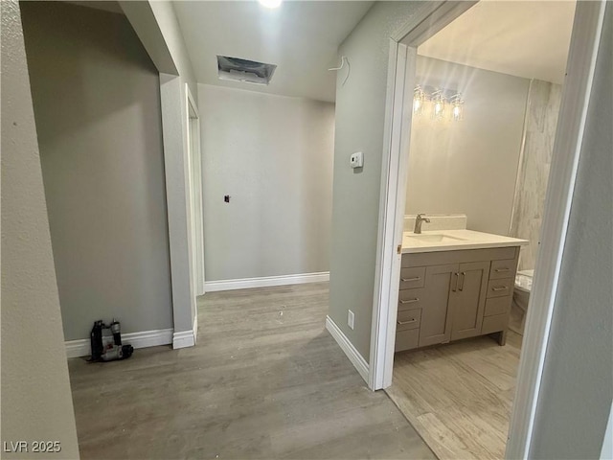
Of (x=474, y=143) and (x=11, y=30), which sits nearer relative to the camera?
(x=11, y=30)

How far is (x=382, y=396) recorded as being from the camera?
5.45 feet

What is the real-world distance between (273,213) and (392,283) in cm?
200

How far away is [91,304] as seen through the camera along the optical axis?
196 cm

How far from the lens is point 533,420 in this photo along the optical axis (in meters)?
0.80

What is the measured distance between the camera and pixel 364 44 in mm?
1709

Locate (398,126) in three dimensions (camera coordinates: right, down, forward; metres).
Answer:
(0.50, -0.56, 1.45)

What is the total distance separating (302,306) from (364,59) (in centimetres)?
229

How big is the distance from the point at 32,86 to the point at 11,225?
194 cm

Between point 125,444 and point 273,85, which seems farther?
point 273,85

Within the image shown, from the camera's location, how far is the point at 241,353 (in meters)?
2.06

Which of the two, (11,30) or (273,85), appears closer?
(11,30)

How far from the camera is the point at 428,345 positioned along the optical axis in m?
2.07

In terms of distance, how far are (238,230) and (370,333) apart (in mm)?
2034

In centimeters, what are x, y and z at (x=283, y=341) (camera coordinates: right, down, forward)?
(-19, 93, 223)

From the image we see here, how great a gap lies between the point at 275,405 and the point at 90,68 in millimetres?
2419

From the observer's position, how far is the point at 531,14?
5.49 feet

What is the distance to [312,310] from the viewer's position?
280cm

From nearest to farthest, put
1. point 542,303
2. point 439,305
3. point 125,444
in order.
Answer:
point 542,303
point 125,444
point 439,305

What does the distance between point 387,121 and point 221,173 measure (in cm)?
211

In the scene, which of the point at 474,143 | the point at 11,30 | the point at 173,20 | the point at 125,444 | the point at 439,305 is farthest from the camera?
the point at 474,143

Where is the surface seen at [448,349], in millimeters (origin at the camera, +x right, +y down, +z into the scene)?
(1153, 967, 2178)

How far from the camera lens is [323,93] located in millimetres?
2986
